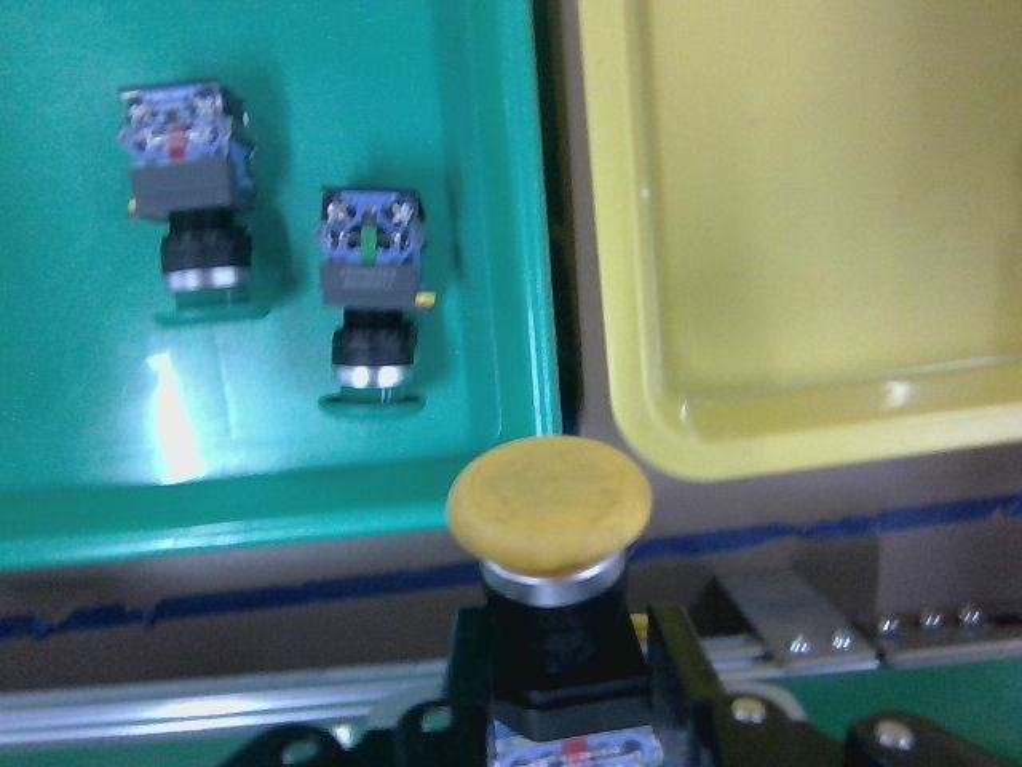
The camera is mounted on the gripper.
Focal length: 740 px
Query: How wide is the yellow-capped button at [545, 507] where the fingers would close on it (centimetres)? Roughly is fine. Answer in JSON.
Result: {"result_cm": 4}
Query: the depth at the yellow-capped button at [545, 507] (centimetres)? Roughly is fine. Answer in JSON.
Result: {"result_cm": 14}
